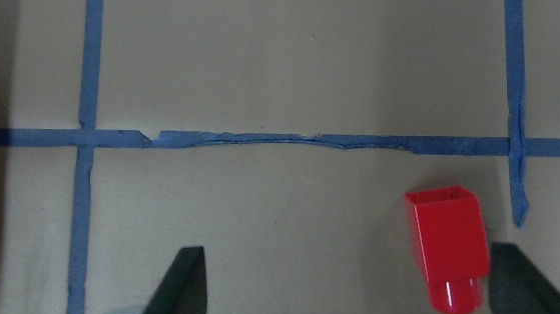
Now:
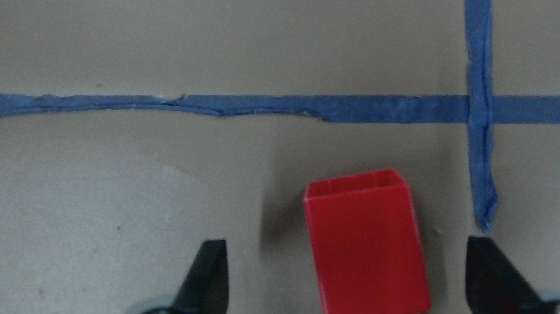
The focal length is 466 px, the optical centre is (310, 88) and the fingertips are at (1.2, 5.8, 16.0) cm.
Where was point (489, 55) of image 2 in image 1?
[523, 111]
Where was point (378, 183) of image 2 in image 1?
[452, 195]
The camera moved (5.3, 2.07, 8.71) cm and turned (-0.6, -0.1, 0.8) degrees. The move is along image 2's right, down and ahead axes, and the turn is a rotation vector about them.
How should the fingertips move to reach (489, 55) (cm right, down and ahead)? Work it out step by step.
Match in image 1: (523, 111)
Lens distortion: small
With the camera's turn undone = (523, 111) rotated by (0.6, 0.1, -0.8) degrees = (524, 103)
Parallax in y = 103 - 55 = 48 px
Pixels from centre = 103 - 88 = 15 px
Depth = (focal length * move down - pixels from centre * move ahead) / parallax = (466 * 2.07 - 15 * 8.71) / 48 = (964.62 - 130.65) / 48 = 833.97 / 48 = 17.4 cm
Right of the camera = (x - centre x) * depth / focal length = (489 - 310) * 17.4 / 466 = 6.7 cm
Down from the camera = (y - centre y) * depth / focal length = (55 - 88) * 17.4 / 466 = -1.2 cm
Offset = (right, down, depth) - fingertips = (6.7, -1.2, 17.4) - (1.2, 5.8, 16.0) = (5.5, -7.0, 1.4) cm
Between the fingers? no
